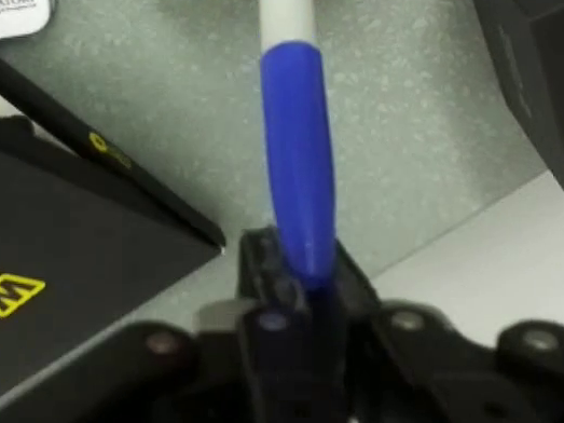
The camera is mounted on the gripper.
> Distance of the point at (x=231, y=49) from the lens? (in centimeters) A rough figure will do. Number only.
34
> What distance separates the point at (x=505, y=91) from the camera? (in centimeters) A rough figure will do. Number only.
37
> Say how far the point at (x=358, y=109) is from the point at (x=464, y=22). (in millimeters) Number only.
59
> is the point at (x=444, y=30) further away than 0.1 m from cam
yes
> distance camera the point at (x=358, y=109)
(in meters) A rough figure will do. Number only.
0.38
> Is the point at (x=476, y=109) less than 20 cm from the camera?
no
